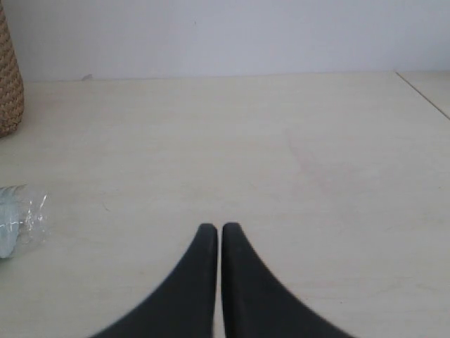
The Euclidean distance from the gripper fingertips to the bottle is 344 millimetres.
